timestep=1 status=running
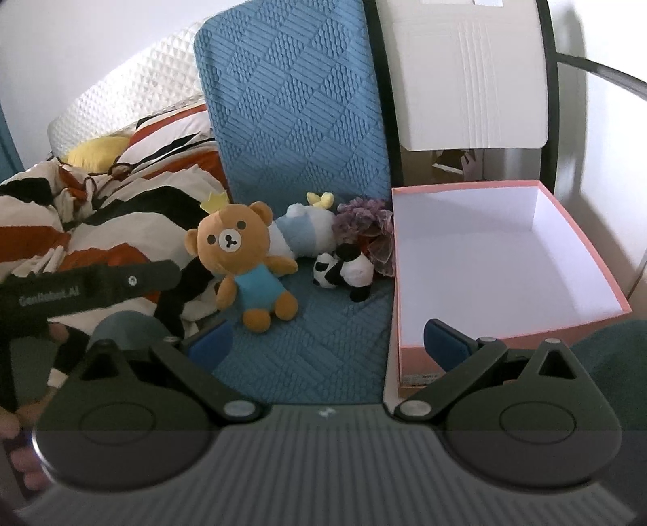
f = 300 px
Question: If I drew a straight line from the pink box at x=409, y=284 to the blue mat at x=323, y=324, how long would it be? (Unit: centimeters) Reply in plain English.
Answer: distance from the pink box at x=409, y=284 to the blue mat at x=323, y=324 is roughly 16.1 cm

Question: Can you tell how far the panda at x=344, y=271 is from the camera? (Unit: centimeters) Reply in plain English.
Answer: The distance between the lens and the panda at x=344, y=271 is 47.9 cm.

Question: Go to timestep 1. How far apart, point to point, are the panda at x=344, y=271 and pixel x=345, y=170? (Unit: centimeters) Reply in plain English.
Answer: The segment joining the panda at x=344, y=271 and pixel x=345, y=170 has a length of 18.8 cm.

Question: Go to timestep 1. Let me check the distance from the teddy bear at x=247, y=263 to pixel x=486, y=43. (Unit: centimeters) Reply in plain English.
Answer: In the real scene, the teddy bear at x=247, y=263 and pixel x=486, y=43 are separated by 56.4 cm, point to point.

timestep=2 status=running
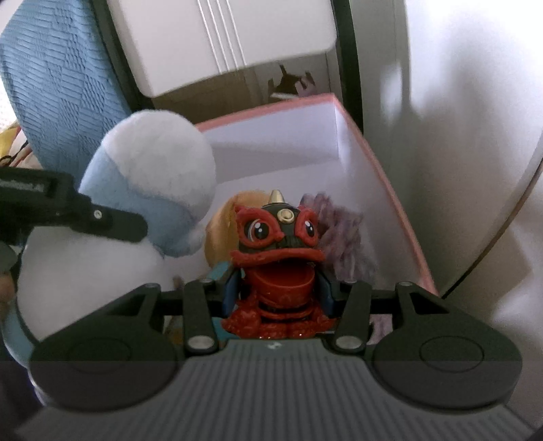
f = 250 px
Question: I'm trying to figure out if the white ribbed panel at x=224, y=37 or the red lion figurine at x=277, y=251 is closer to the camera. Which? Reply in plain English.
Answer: The white ribbed panel at x=224, y=37 and the red lion figurine at x=277, y=251 differ in depth, and the closer of them is the red lion figurine.

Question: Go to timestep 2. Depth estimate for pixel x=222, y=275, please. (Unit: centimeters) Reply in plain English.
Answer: The picture puts pixel x=222, y=275 at a depth of 10.9 cm.

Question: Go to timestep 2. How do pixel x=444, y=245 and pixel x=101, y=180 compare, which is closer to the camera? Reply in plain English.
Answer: Of pixel x=101, y=180 and pixel x=444, y=245, the one nearer the lens is pixel x=101, y=180.

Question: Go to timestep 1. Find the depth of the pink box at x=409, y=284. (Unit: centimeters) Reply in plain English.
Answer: In camera coordinates, the pink box at x=409, y=284 has a depth of 49.5 cm.

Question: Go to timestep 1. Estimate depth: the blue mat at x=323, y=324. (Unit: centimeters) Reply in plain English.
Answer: The scene depth at the blue mat at x=323, y=324 is 46.8 cm.

